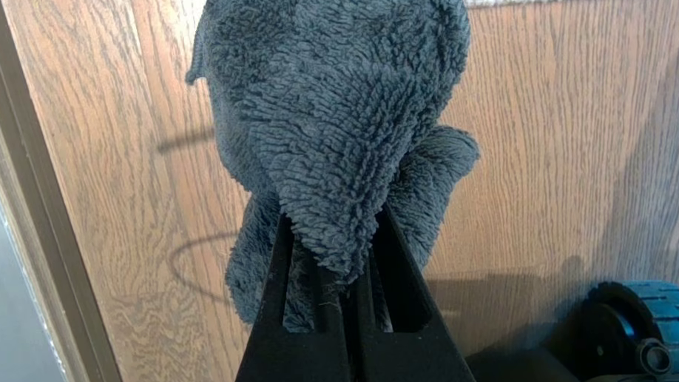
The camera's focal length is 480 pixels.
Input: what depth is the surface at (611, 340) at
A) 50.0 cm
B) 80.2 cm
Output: A) 50.0 cm
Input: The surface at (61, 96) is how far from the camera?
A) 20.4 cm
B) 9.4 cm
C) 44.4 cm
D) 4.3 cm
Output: C) 44.4 cm
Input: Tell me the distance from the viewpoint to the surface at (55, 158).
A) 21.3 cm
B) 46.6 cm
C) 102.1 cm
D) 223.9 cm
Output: B) 46.6 cm
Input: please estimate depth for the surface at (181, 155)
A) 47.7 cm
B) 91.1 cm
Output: A) 47.7 cm
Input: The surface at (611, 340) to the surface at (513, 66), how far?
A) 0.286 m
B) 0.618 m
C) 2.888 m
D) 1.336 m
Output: A) 0.286 m
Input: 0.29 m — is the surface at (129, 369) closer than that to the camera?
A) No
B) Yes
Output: A) No
